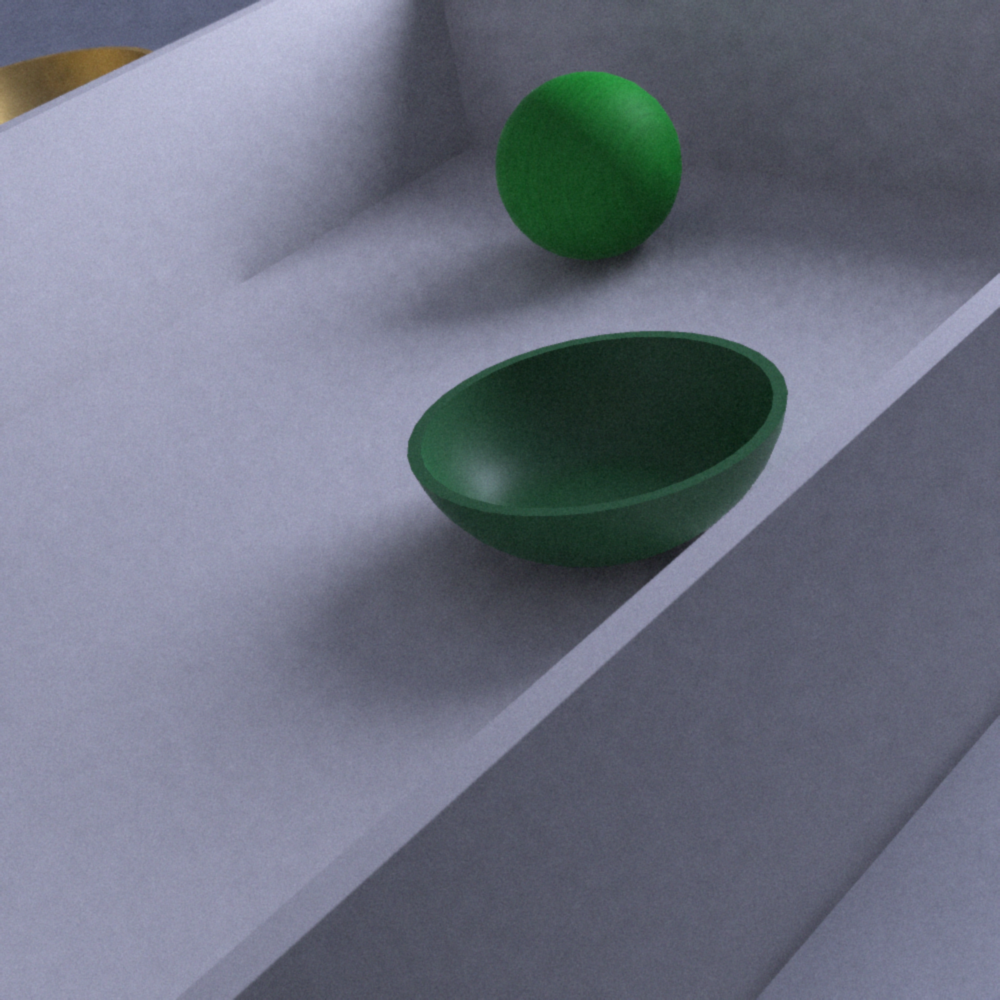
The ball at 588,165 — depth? 54.0 cm.
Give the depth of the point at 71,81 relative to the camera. 75.3 cm.
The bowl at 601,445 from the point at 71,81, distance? 36.7 cm.
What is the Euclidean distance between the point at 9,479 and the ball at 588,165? 16.9 cm.
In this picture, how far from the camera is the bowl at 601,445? 46.4 cm.
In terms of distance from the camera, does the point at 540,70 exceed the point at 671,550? Yes.
